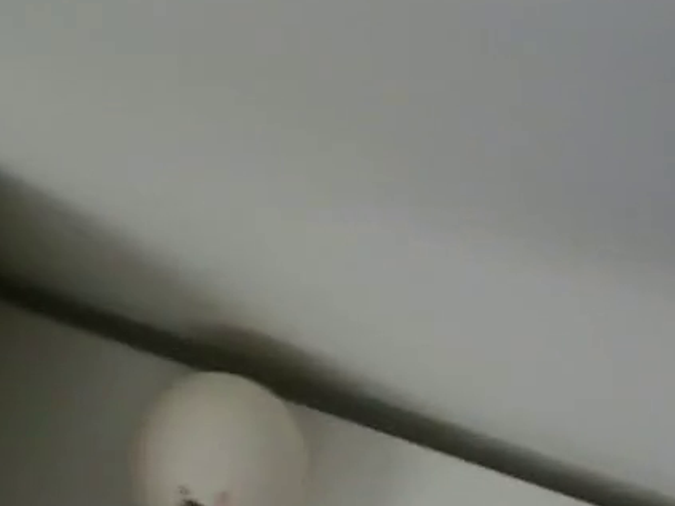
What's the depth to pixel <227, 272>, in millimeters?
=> 284 millimeters
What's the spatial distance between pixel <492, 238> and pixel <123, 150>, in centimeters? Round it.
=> 6 centimeters
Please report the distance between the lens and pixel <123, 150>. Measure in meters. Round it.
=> 0.24 meters
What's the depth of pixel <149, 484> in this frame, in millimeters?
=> 299 millimeters
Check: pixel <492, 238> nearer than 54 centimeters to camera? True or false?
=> True
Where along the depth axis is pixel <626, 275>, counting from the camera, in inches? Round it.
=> 9 inches
